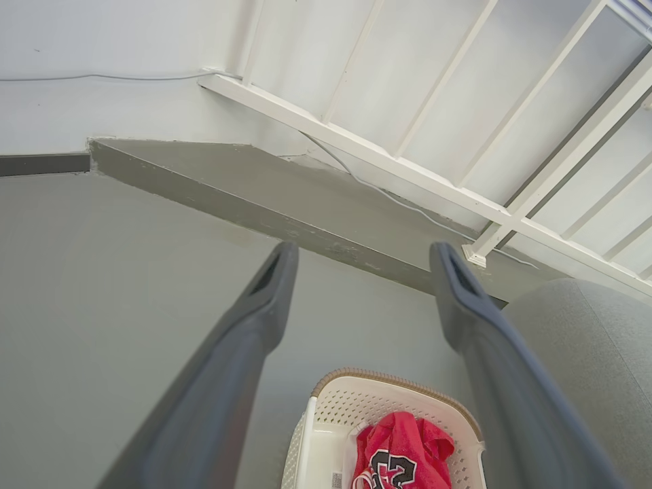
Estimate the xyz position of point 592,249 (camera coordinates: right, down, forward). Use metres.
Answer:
(0.904, 0.018, 1.037)

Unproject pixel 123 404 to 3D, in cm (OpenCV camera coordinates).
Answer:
(-27.6, 21.8, 46.6)

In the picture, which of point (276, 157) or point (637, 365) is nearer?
point (637, 365)

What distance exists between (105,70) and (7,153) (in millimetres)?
235

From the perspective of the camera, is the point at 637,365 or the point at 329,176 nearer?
the point at 637,365

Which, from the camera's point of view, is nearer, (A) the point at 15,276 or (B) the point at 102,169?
(A) the point at 15,276

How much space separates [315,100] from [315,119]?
0.210m

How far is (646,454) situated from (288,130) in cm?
99.9

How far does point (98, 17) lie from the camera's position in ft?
1.740

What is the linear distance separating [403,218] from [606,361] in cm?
61.7

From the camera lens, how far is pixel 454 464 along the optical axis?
0.495 meters

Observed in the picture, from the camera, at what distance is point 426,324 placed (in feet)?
2.665

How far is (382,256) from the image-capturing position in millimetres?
831

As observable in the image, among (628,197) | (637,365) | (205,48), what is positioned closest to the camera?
(637,365)

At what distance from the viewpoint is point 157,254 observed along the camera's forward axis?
65.1 centimetres

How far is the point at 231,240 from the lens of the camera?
2.475 feet

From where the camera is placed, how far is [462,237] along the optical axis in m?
1.072

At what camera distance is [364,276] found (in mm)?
844

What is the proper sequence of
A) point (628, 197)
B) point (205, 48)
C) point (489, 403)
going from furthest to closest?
point (628, 197)
point (205, 48)
point (489, 403)

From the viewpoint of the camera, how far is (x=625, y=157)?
2.991ft

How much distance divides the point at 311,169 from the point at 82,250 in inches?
23.23

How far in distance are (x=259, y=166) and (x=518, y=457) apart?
88.3 centimetres

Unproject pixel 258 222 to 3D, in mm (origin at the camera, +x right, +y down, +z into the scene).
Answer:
(-158, -53, 787)
